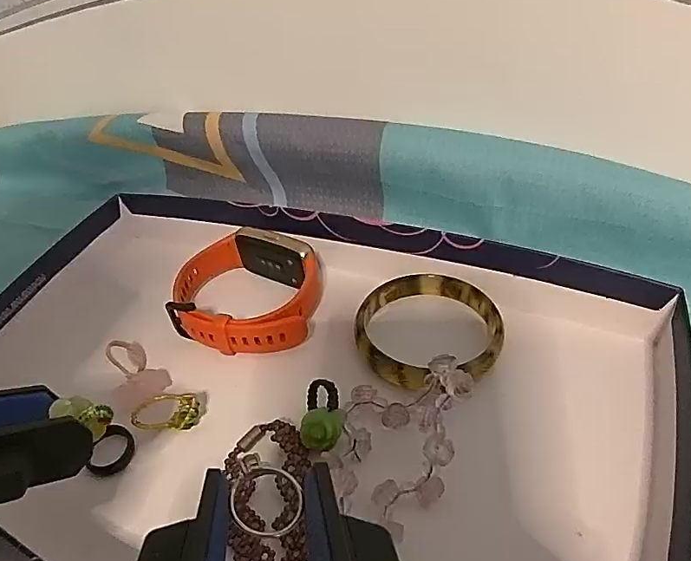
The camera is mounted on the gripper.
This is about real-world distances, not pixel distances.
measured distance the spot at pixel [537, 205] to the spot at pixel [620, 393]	11.1 cm
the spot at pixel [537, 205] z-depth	26.4 cm
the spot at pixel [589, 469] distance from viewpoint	16.5 cm
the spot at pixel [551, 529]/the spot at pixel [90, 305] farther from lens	The spot at pixel [90, 305]
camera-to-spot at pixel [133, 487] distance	17.0 cm
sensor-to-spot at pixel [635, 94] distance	22.8 cm
